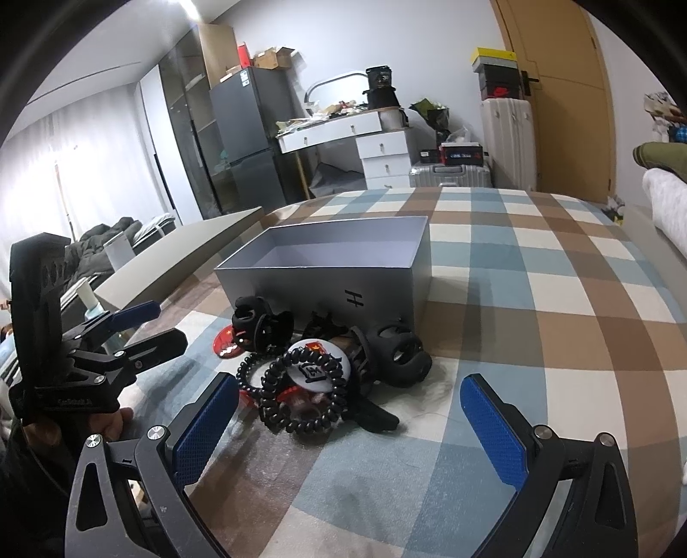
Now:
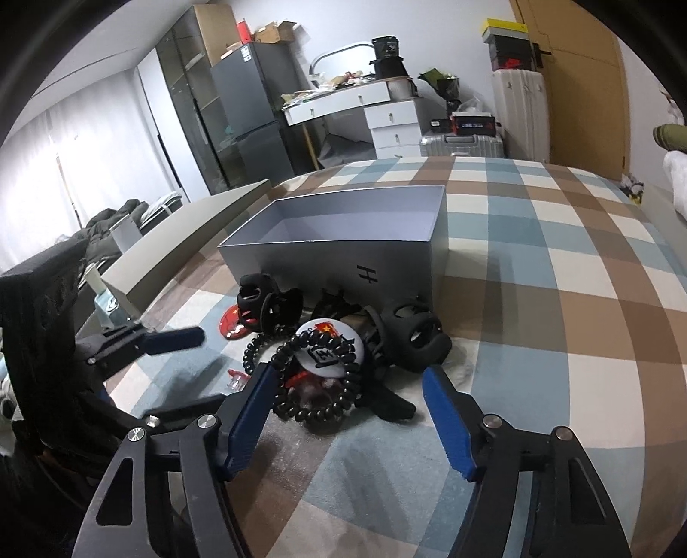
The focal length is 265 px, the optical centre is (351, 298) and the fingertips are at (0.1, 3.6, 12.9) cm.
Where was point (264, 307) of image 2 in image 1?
[258, 327]
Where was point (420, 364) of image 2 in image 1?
[403, 380]
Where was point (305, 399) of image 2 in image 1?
[296, 412]
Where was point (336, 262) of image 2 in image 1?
[325, 287]
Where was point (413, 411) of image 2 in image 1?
[396, 423]
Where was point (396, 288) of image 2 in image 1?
[381, 311]
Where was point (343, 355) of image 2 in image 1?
[331, 371]
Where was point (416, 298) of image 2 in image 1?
[399, 320]
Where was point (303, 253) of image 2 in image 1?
[295, 279]
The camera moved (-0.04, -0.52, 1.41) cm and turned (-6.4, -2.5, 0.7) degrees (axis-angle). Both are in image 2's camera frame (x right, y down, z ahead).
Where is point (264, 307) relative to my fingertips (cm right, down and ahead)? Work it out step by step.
In image 1: (258, 327)
Lens distortion: too large to triangulate
Estimated depth: about 17.3 cm
Right of the camera: about -5.9 cm
Down from the camera: about 0.6 cm
Offset = (right, down, depth) - fingertips = (-5.9, 0.6, 17.3) - (0.1, 3.6, 12.9) = (-6.0, -3.0, 4.4) cm
Between the fingers? no
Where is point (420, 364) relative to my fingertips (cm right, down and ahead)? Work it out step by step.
In image 1: (403, 380)
Lens distortion: too large to triangulate
Estimated depth: about 13.3 cm
Right of the camera: about 3.6 cm
Down from the camera: about 3.5 cm
Offset = (right, down, depth) - fingertips = (3.6, 3.5, 13.3) - (0.1, 3.6, 12.9) = (3.5, -0.1, 0.4) cm
Between the fingers? maybe
